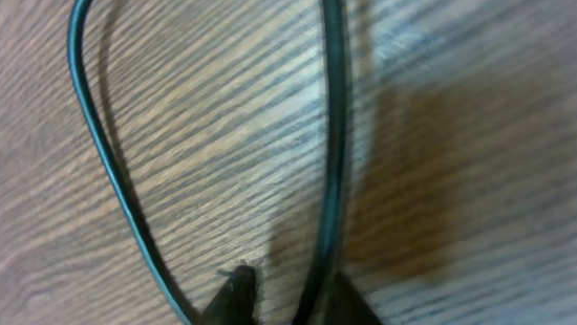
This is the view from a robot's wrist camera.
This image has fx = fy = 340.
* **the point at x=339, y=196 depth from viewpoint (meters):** 0.103
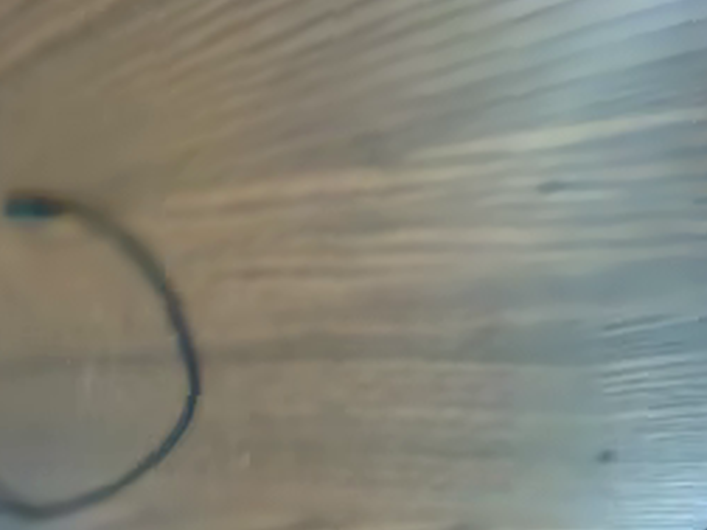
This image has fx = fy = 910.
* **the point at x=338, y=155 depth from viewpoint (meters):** 0.368
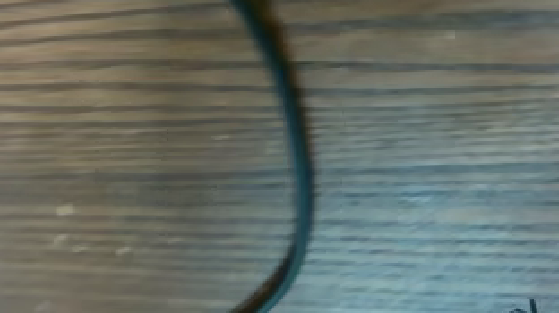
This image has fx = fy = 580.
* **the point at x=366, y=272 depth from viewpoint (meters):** 0.151
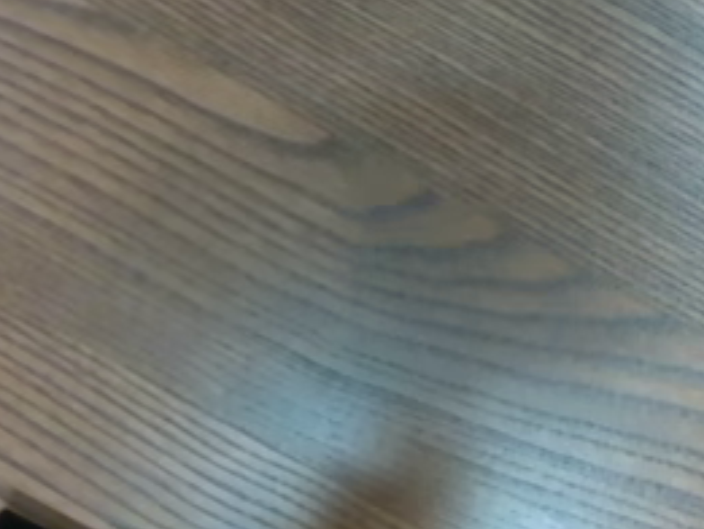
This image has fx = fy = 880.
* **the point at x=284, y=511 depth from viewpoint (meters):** 0.357
